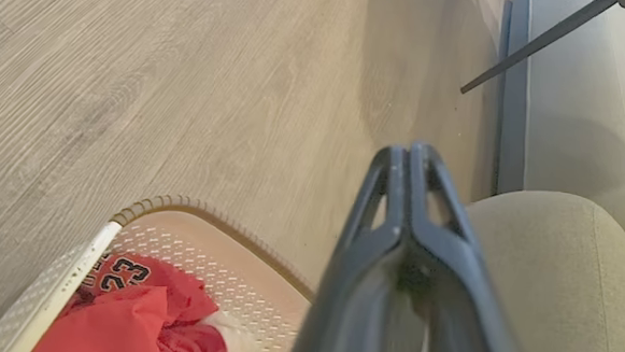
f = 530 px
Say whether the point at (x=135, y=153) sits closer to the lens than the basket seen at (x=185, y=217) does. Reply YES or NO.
NO
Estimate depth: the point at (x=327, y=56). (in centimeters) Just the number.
85.4
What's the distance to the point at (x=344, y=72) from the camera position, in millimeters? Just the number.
879
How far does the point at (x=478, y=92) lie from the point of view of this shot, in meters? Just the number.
1.270
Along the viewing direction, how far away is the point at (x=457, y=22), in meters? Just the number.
1.286
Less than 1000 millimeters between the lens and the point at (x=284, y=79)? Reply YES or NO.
YES
